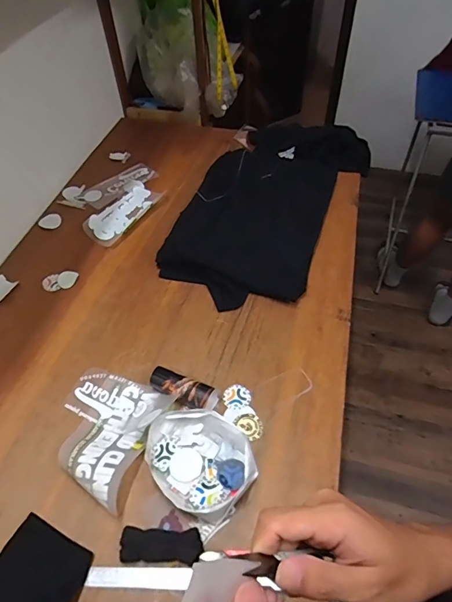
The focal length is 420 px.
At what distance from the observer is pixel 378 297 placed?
2.014 metres

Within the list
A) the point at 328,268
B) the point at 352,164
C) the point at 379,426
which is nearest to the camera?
the point at 328,268

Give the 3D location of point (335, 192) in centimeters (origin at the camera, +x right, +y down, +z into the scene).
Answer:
(33.6, -33.4, 128.0)

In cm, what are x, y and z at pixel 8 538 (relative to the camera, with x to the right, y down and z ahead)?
(-36.1, 39.3, 69.0)

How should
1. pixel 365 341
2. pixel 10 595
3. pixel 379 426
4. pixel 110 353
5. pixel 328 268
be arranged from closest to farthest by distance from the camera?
pixel 10 595
pixel 110 353
pixel 328 268
pixel 379 426
pixel 365 341

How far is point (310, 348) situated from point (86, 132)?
4.173ft

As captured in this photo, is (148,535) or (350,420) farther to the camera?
(350,420)

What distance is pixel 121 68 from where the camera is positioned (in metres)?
1.505

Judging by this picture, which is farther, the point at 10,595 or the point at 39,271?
the point at 39,271

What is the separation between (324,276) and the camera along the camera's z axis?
105.8 cm

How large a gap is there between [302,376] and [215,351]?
0.631 feet

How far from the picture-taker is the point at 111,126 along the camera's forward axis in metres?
1.636

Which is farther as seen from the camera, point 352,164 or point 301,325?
point 352,164

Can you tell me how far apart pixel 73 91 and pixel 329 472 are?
151.0cm

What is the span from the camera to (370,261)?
205.0 cm

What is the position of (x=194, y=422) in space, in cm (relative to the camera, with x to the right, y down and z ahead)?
(-6.0, 23.1, 79.0)

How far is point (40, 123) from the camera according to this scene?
1532mm

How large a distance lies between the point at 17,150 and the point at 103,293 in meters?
0.825

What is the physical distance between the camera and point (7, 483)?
0.748 m

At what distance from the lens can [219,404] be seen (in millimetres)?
833

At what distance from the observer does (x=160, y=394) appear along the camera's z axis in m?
0.853

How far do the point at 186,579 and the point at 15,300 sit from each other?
2.415 feet

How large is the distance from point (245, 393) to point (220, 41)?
1.145 meters
